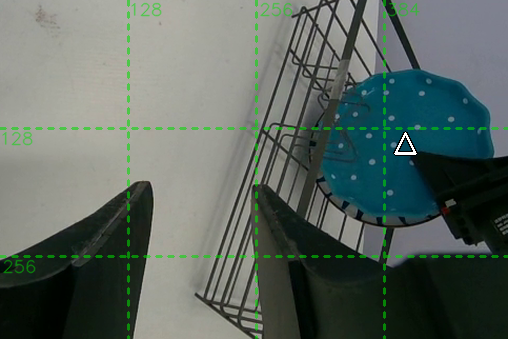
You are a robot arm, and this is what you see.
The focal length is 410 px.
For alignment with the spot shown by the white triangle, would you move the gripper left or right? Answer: Right.
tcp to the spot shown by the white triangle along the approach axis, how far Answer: 0.238 m.
